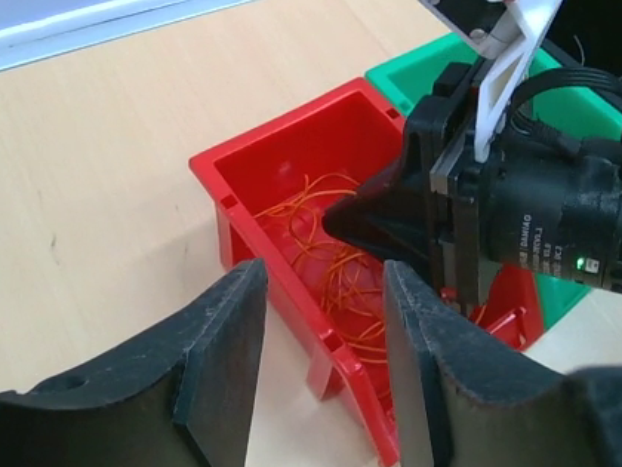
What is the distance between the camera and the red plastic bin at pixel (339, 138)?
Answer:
354 mm
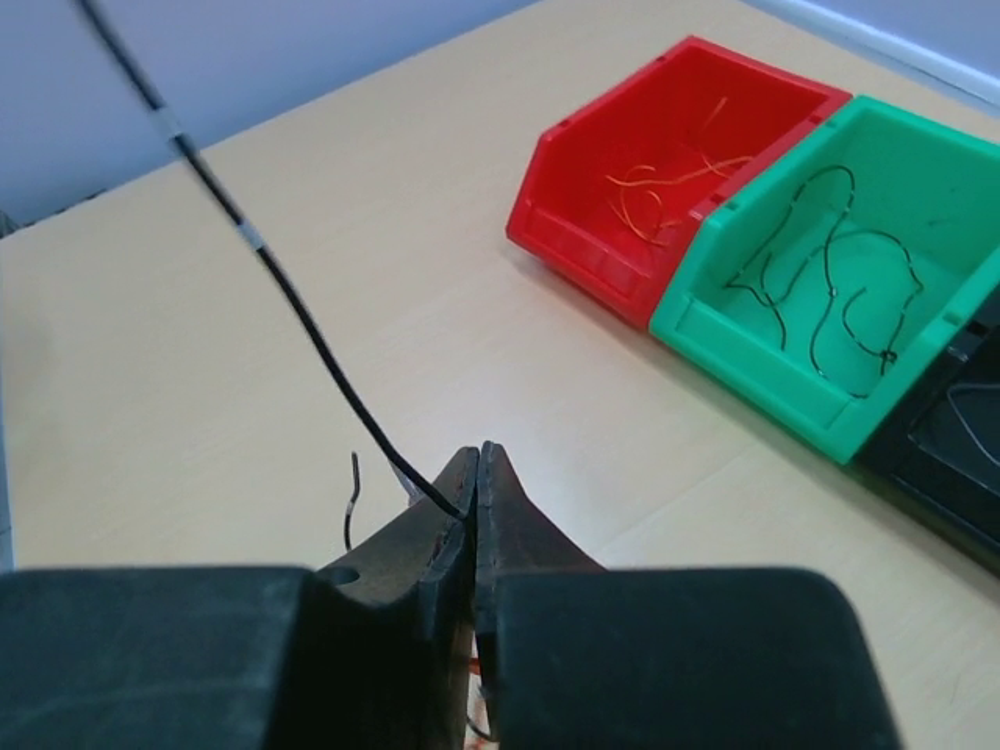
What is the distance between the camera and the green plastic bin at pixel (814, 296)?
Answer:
368 mm
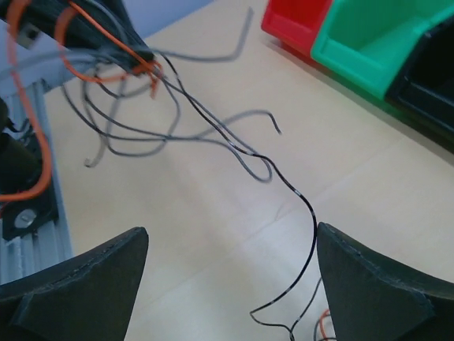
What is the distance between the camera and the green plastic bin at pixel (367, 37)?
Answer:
398 mm
